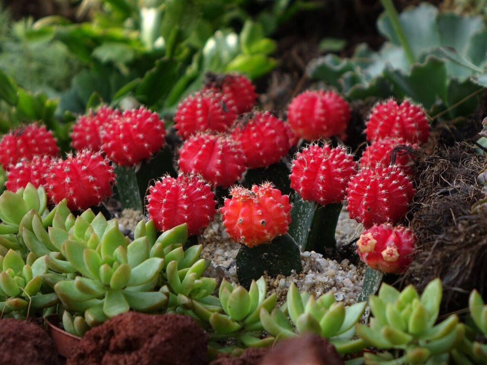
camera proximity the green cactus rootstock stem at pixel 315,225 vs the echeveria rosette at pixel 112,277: echeveria rosette
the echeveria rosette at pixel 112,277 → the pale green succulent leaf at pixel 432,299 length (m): 0.181
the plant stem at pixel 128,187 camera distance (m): 0.659
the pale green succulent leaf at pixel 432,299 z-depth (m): 0.467
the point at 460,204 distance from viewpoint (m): 0.526
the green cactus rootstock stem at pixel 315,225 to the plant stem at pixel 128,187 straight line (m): 0.156
